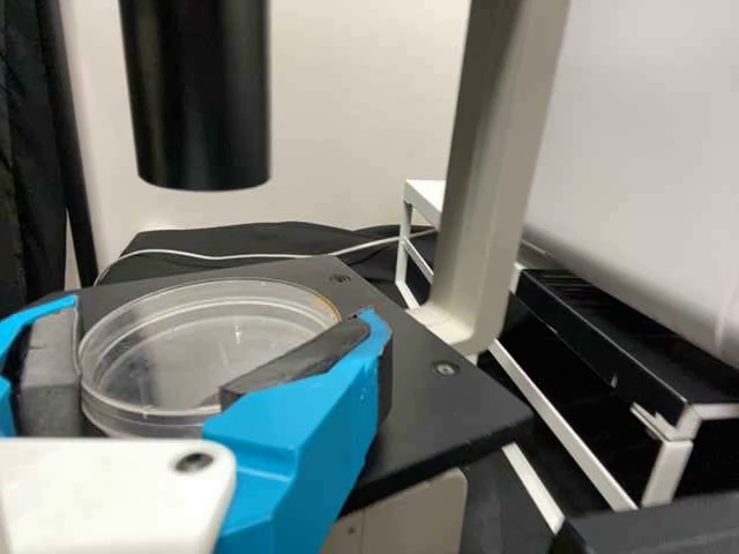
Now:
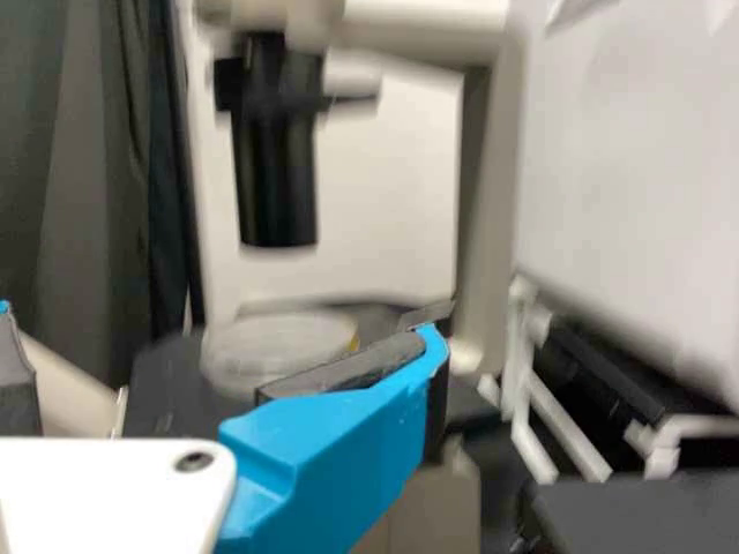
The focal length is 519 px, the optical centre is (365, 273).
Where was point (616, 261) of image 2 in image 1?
[636, 216]
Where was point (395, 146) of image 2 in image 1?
[329, 49]
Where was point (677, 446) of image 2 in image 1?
[691, 439]
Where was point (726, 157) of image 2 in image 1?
out of view
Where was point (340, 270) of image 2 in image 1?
[260, 196]
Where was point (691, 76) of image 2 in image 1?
out of view
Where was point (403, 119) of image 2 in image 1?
[339, 16]
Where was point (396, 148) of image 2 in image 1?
[330, 52]
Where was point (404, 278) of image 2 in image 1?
[334, 208]
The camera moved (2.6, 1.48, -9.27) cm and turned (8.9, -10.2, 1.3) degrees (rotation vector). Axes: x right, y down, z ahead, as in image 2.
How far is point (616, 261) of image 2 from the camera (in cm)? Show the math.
Same point in image 1: (636, 216)
Lens distortion: small
With the camera's turn undone = (636, 216) rotated by (-8.9, 10.2, -1.3) degrees = (764, 287)
Shift in x = 764 - 616 = 148 px
Pixels from centre = 764 - 365 = 399 px
Depth = (focal length * move right - pixels from centre * move ahead) / shift = (519 * 2.6 - 399 * (-9.27)) / 148 = (1349.4 - (-3698.73)) / 148 = 5048.13 / 148 = 34.1 cm
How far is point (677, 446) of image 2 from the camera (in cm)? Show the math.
Same point in image 1: (691, 439)
Lens distortion: small
With the camera's turn undone = (691, 439) rotated by (-8.9, 10.2, -1.3) degrees = (875, 557)
Shift in x = 875 - 677 = 198 px
Pixels from centre = 875 - 365 = 510 px
Depth = (focal length * move right - pixels from centre * move ahead) / shift = (519 * 2.6 - 510 * (-9.27)) / 198 = (1349.4 - (-4727.7)) / 198 = 6077.1 / 198 = 30.7 cm
